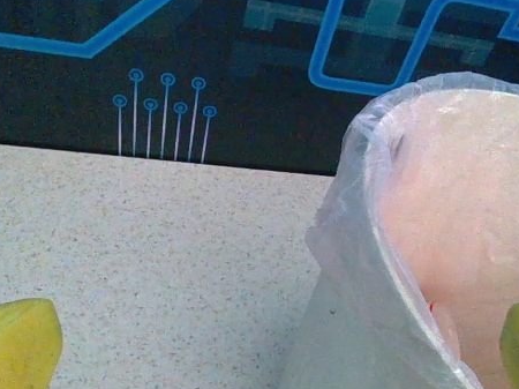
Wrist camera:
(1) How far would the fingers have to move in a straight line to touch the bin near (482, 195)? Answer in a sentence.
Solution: It measures 311 millimeters.
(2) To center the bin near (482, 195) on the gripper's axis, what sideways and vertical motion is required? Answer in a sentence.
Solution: The gripper should go 161 millimeters to the right and 114 millimeters down.
